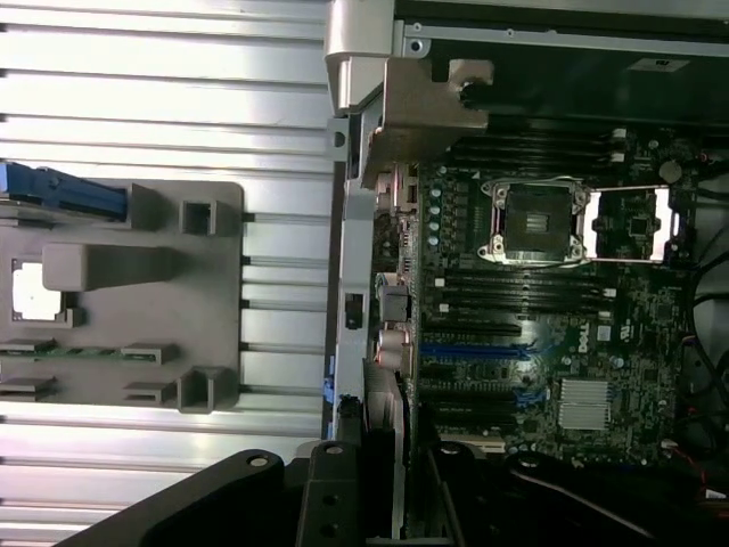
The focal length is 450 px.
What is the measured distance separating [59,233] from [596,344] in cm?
49.3

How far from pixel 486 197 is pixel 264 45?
24.2 centimetres

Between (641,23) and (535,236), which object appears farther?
(535,236)

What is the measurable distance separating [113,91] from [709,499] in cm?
61.9

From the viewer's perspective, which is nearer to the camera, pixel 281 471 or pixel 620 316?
pixel 281 471

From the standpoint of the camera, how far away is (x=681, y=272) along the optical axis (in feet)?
1.30

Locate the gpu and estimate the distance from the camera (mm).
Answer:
(385, 439), 124 mm

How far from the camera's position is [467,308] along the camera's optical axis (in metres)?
0.40

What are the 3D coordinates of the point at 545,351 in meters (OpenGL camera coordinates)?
(0.161, -0.065, -0.398)

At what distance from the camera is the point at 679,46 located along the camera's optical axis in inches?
9.45

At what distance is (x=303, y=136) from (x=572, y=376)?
1.064 feet

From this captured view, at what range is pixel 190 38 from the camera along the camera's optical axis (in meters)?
0.40

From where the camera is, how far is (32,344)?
1.262 feet

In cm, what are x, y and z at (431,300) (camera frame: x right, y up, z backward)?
(5.9, -1.9, -39.2)

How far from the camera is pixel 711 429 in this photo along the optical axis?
0.39 meters

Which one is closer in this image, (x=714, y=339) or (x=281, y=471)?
(x=281, y=471)

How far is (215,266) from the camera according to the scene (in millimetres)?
408

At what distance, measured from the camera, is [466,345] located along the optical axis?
0.40 m
